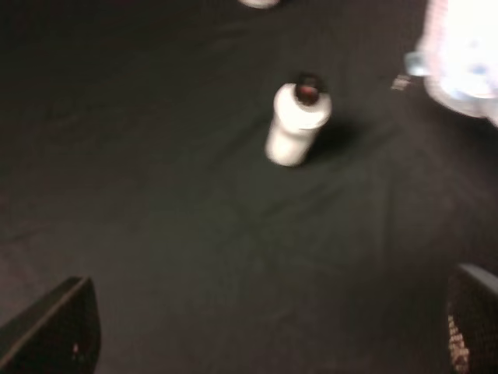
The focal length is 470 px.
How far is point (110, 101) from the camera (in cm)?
50.8
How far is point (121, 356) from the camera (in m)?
0.453
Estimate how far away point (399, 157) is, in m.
0.509
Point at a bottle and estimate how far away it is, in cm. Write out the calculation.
Position in the image: (301, 103)
Edge pixels: (274, 106), (318, 133)
Size in the image = sqrt((318 - 274)^2 + (133 - 106)^2) = 52 px
Real size: about 4.6 cm
Distance = focal length * real size / size in the image = 470 * 4.6 / 52 = 41.6 cm
